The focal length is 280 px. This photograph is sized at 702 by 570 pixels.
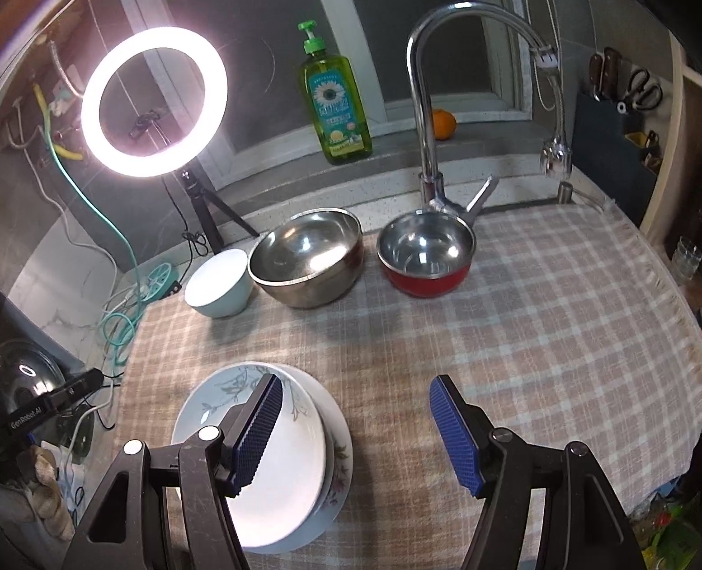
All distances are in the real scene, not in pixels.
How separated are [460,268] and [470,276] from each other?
7.0 centimetres

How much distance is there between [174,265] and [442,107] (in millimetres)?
743

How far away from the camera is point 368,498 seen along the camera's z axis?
7.69 inches

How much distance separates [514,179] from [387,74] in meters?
0.350

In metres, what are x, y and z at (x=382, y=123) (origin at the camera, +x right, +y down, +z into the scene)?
(0.066, -0.352, 0.533)

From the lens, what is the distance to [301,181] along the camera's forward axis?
1.657 feet

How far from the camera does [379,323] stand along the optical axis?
1.021 ft

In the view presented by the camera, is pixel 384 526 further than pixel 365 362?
No

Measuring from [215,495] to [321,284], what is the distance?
0.252 meters

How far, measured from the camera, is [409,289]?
0.988 ft

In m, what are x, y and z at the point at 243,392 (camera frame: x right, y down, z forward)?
(-0.113, 0.111, 0.262)

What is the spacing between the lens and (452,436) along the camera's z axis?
81mm

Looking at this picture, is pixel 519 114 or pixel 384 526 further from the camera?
pixel 519 114

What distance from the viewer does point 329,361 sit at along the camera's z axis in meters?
0.295

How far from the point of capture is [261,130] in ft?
1.746

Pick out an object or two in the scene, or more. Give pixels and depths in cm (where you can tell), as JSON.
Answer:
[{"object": "knife block", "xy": [616, 142]}, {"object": "tap", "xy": [426, 128], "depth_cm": 29.9}, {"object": "steel bowl", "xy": [308, 259], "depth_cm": 37.3}, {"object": "pale blue bowl", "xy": [218, 282], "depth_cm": 35.2}, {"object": "floral-rimmed plate", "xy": [340, 462], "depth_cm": 20.2}]

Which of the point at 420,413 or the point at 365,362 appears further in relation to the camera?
the point at 365,362

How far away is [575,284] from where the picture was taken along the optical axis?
10.64 inches
